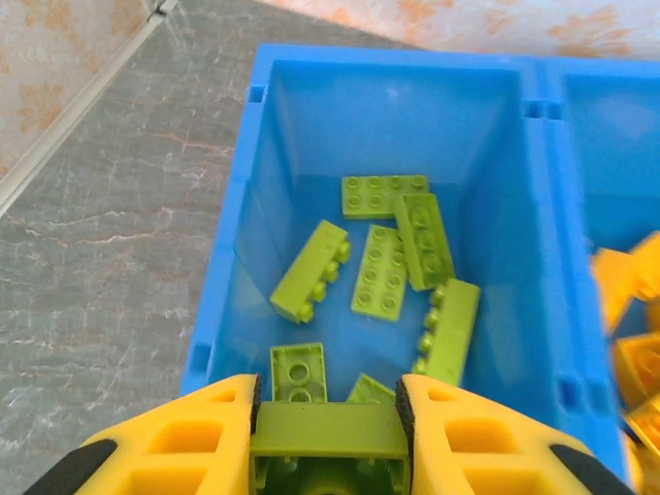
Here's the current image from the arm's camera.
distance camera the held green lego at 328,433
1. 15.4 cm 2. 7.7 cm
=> 2.
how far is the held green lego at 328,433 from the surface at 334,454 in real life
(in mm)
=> 4 mm
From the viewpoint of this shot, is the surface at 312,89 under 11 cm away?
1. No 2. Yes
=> 1.
